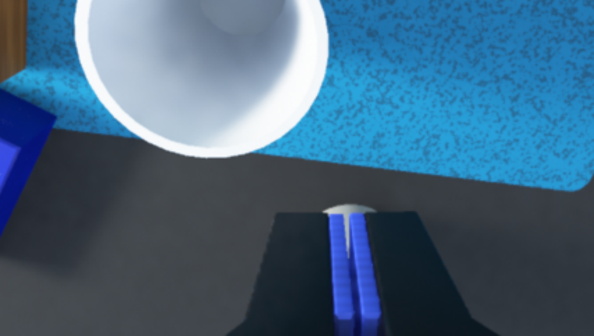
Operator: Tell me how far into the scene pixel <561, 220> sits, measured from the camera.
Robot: 279 millimetres
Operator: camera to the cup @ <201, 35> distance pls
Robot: 198 millimetres
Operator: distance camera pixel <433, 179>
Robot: 264 millimetres
